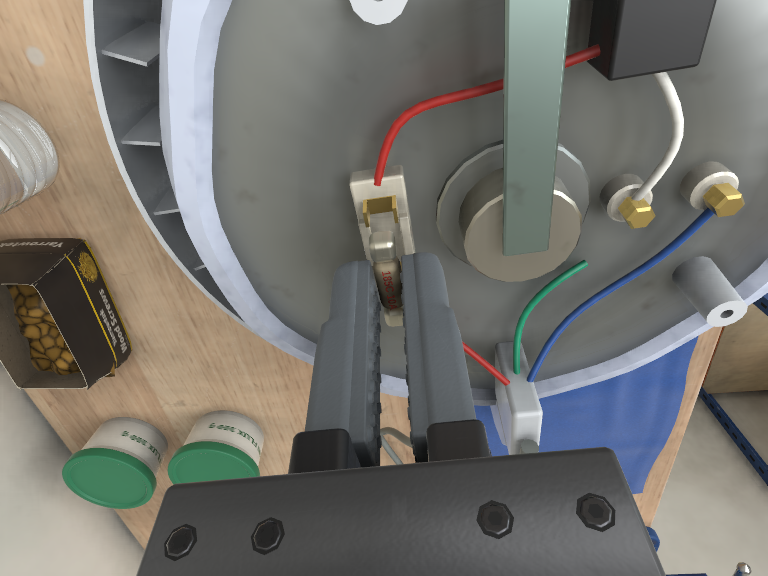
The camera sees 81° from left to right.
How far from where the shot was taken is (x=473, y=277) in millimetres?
166

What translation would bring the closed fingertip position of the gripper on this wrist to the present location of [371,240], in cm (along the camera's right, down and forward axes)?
(-0.5, -1.0, -1.2)

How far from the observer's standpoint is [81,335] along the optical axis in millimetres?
332

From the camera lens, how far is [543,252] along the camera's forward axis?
0.445ft

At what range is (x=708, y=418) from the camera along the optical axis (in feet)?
4.605

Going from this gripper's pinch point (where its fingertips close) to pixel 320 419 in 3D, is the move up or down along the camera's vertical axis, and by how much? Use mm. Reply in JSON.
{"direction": "down", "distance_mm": 28}

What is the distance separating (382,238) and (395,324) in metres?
0.030

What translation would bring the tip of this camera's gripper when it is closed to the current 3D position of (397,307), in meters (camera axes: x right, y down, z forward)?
(0.002, 0.008, 0.001)

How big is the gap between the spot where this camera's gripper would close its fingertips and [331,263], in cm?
3.6

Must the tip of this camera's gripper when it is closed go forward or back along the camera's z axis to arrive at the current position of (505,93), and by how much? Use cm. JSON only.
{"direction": "back", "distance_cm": 2.9}

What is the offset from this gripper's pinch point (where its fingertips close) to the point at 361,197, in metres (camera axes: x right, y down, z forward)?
(-0.008, -0.024, 0.004)

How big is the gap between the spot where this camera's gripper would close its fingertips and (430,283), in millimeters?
20

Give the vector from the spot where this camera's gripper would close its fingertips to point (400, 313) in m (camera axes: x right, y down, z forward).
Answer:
(0.003, 0.010, 0.003)

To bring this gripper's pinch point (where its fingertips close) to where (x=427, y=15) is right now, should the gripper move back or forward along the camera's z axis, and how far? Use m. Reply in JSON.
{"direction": "back", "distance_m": 0.021}

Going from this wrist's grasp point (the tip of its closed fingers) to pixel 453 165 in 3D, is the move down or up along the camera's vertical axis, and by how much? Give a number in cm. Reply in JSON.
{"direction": "up", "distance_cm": 3.4}

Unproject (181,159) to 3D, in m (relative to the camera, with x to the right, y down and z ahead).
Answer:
(-0.058, -0.037, 0.131)

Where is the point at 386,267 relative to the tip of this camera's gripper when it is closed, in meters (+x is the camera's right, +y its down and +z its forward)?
(-0.001, -0.003, -0.009)

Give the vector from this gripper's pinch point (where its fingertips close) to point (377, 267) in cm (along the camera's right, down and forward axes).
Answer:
(-0.3, -0.3, -0.8)
